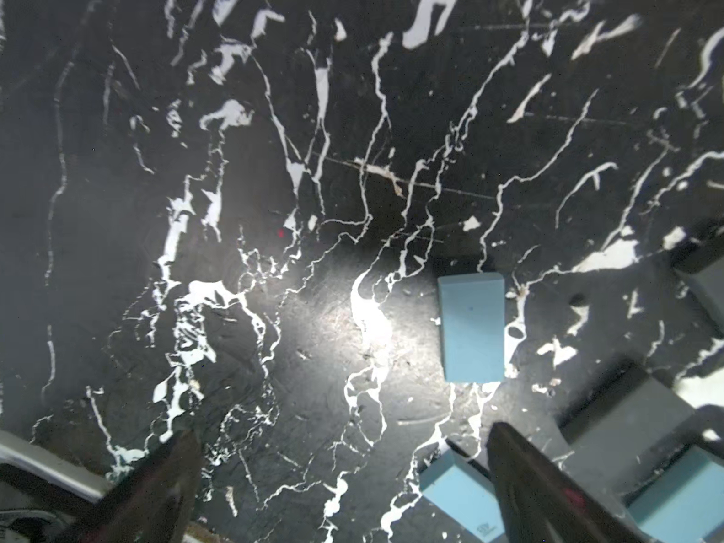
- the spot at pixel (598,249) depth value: 0.129 m
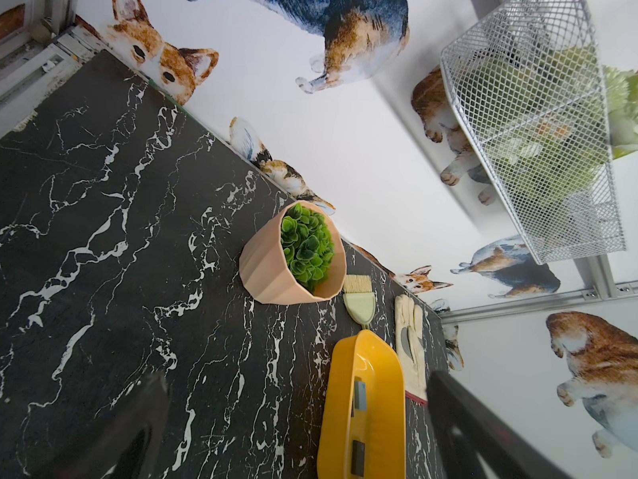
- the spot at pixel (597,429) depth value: 0.691 m
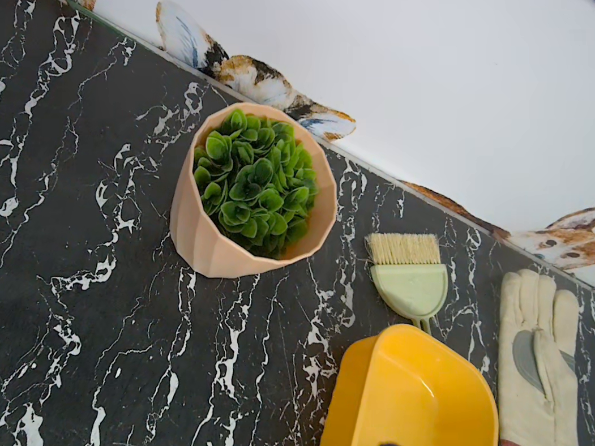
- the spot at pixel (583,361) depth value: 0.684 m
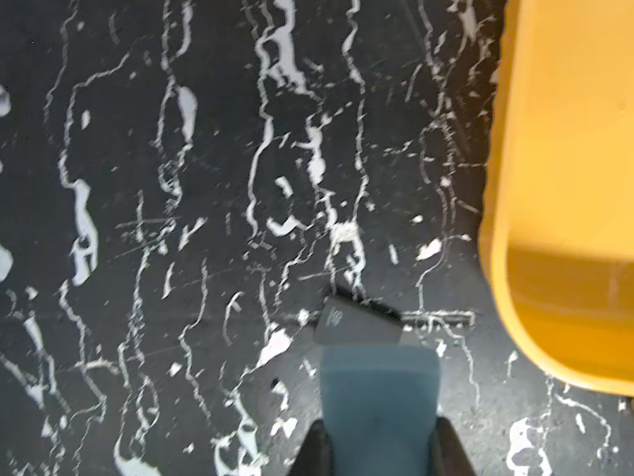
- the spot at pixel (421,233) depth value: 0.227 m
